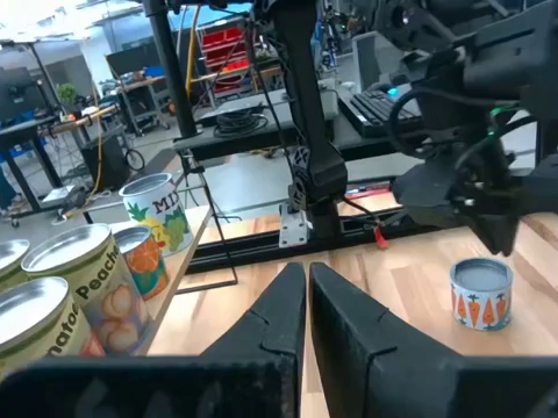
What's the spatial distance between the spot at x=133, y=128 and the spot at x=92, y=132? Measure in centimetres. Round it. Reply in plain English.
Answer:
In the real scene, the spot at x=133, y=128 and the spot at x=92, y=132 are separated by 63 centimetres, point to point.
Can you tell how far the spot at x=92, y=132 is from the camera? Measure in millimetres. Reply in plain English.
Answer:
The camera sees the spot at x=92, y=132 at a depth of 4606 millimetres.
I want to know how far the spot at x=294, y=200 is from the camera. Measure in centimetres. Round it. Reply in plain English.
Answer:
The spot at x=294, y=200 has a depth from the camera of 65 centimetres.
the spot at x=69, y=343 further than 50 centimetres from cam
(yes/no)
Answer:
no
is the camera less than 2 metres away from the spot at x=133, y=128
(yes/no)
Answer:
no
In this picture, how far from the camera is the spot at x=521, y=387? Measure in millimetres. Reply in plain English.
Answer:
The distance between the lens and the spot at x=521, y=387 is 36 millimetres.
